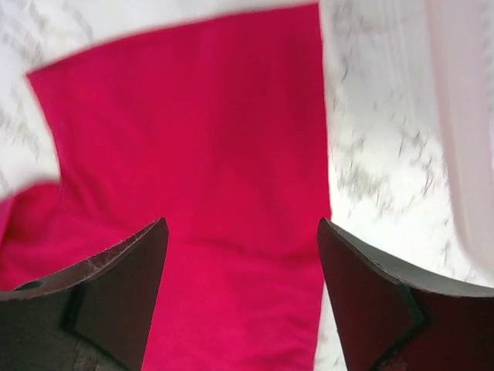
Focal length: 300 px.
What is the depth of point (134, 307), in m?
0.105
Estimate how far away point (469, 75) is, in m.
0.182
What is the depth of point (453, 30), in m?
0.175
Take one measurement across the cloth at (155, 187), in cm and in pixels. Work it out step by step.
Physical span ≈ 22.6 cm
Edge pixels: (32, 187), (327, 187)
Span in the image = 327 - 32 = 295 px
